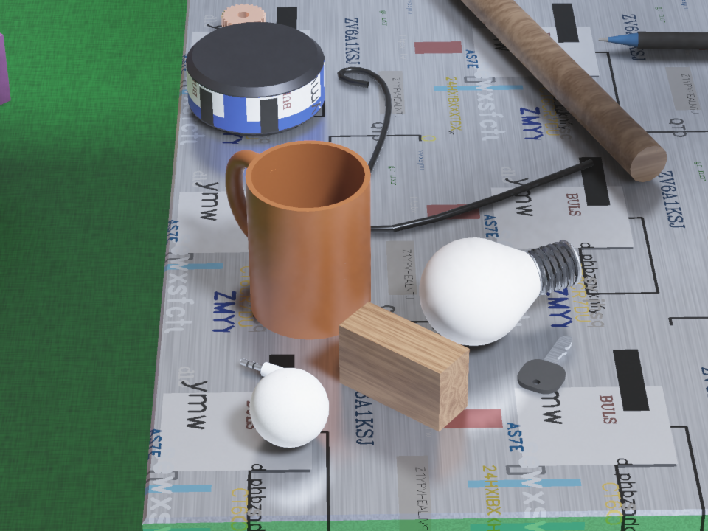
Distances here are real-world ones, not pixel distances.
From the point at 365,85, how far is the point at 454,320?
0.278m

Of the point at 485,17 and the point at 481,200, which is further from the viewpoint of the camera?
the point at 485,17

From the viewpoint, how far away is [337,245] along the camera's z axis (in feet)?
3.768

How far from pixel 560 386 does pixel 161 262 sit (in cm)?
119.0

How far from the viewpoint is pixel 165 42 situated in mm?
2649

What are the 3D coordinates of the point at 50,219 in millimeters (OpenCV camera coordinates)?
(-325, -49, 2357)

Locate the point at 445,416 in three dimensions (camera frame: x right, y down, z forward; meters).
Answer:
(0.046, 0.077, 1.120)

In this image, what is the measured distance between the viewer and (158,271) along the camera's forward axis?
2282 millimetres

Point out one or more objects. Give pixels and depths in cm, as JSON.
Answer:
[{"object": "mug", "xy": [304, 245], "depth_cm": 114.4}, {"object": "bulb", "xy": [490, 286], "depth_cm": 114.0}]

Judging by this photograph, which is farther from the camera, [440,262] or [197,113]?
[197,113]

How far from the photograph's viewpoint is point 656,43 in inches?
55.58

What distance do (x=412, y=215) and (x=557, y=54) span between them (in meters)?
0.166

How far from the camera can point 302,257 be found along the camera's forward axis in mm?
1148

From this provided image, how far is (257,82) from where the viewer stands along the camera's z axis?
4.340 ft

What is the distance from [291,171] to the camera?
46.84 inches

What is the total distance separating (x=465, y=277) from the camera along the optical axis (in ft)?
3.741

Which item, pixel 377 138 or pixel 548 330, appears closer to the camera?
pixel 548 330

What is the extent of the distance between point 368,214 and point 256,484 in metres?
0.163
